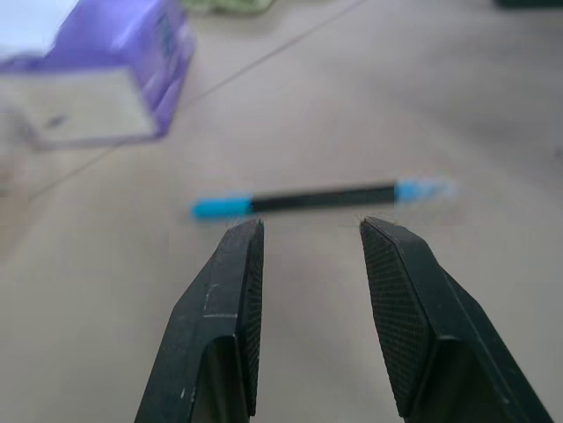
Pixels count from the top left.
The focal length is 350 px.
- closest between the spot at (158, 208) and the spot at (103, 140): The spot at (158, 208).
- the spot at (398, 230) compared to the spot at (258, 178), nearer: The spot at (398, 230).
- the spot at (141, 164) or the spot at (194, 328) in front: The spot at (194, 328).
- the spot at (292, 189) distance to camera: 20 centimeters.
